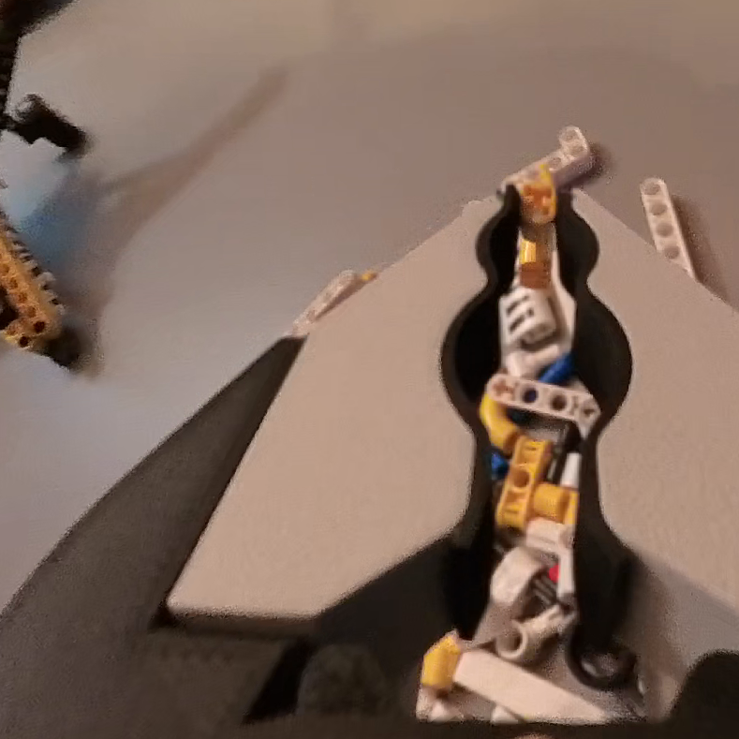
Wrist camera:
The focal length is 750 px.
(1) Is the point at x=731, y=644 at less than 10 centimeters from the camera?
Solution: Yes.
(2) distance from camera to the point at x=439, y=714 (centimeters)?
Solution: That's 17.7 centimeters.
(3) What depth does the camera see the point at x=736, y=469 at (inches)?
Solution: Roughly 2.9 inches from the viewpoint.
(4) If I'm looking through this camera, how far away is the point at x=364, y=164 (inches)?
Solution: Estimated at 11.7 inches.
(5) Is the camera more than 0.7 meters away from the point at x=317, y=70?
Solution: No.
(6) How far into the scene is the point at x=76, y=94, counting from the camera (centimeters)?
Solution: About 49.8 centimeters.
